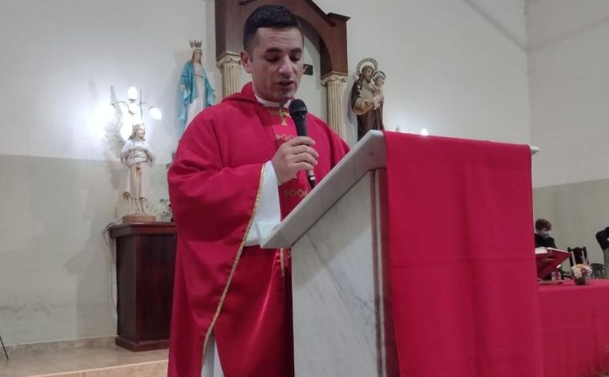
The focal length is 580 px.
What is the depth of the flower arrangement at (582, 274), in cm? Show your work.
Opposite edges: (580, 263), (580, 285)
True size ≈ 9.7 cm
Apparent size = 285 − 263 = 22 px
Distance from the camera = focal length × true size / apparent size = 580 × 9.7 / 22 = 255.7 cm
